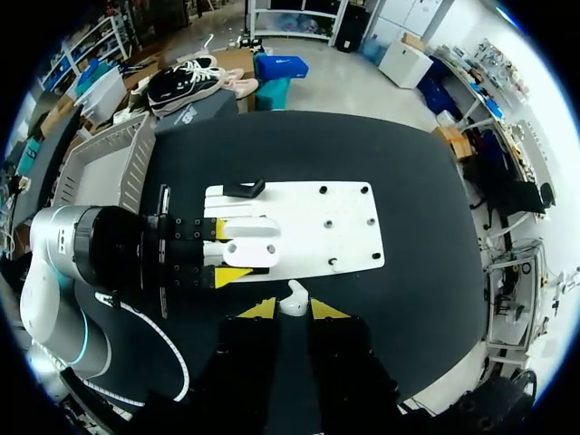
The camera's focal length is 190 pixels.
distant one of the surface at (399, 169), the surface at (250, 107) - the surface at (250, 107)
distance from the surface at (215, 95) to the surface at (317, 126) - 44.2 centimeters
the surface at (434, 293) distance from viewpoint - 31.2 centimeters
3D distance between the surface at (434, 293) and the surface at (362, 139) - 37.7 centimeters
